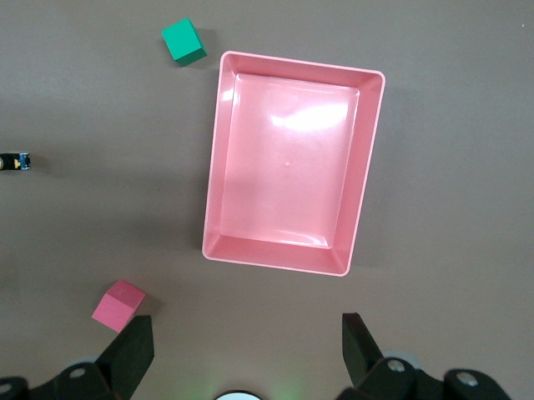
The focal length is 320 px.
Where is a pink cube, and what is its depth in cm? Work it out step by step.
Position in the image: (121, 300)
Opposite edges: (103, 296), (132, 313)
Size in the image = √((132 − 103)² + (313 − 296)²) = 34 px
True size ≈ 6.3 cm
Depth = focal length × true size / size in the image = 320 × 6.3 / 34 = 59.3 cm
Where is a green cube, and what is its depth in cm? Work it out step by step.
Position in the image: (180, 37)
Opposite edges: (169, 49), (198, 36)
Size in the image = √((198 − 169)² + (49 − 36)²) = 32 px
True size ≈ 5.0 cm
Depth = focal length × true size / size in the image = 320 × 5.0 / 32 = 50.0 cm
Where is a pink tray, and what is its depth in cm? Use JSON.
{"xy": [294, 139], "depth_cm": 58.3}
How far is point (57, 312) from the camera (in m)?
0.665
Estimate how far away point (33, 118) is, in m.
0.586
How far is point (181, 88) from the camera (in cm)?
57.1
